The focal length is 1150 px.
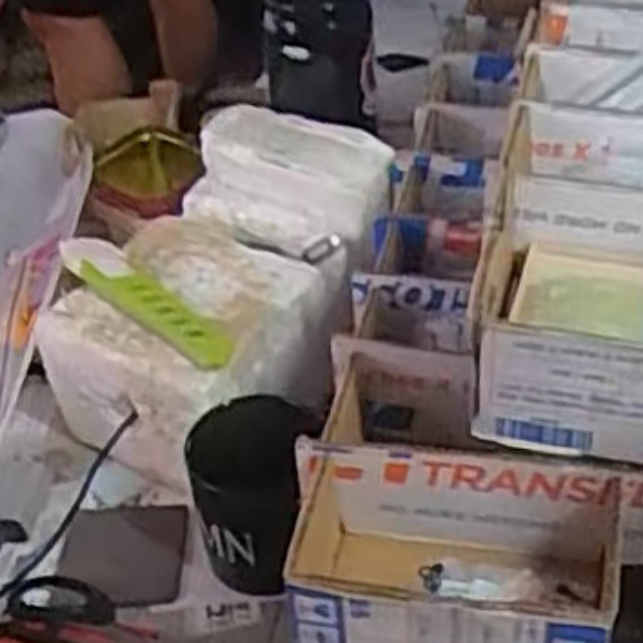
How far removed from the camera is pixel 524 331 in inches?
20.78

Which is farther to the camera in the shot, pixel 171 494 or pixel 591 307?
pixel 171 494

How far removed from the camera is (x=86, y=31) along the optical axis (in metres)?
2.226

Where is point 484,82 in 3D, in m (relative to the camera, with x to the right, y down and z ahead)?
(0.123, -0.180, 0.873)

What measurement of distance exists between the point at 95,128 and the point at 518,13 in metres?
0.406

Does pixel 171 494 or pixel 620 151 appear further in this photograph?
pixel 171 494

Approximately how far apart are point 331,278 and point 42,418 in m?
0.238

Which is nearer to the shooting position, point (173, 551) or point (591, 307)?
point (591, 307)

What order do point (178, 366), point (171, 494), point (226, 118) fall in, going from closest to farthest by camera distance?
point (178, 366) < point (171, 494) < point (226, 118)

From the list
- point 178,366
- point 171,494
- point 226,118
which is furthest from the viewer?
point 226,118

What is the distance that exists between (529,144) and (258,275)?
200 mm

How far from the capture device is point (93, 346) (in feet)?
2.411

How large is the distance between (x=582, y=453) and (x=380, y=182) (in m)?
0.303

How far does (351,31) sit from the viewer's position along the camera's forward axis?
2.814 feet

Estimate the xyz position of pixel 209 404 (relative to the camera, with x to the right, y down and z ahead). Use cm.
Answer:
(-6.8, 5.1, 70.6)

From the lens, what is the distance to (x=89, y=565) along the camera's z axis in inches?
29.01

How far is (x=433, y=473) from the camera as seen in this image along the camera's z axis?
59.0 centimetres

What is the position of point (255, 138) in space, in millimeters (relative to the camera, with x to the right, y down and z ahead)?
(-48, -134, 867)

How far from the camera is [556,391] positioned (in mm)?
546

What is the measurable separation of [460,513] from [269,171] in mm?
327

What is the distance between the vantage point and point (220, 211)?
85.0cm

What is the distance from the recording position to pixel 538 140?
69.1cm

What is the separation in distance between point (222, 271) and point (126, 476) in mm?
156
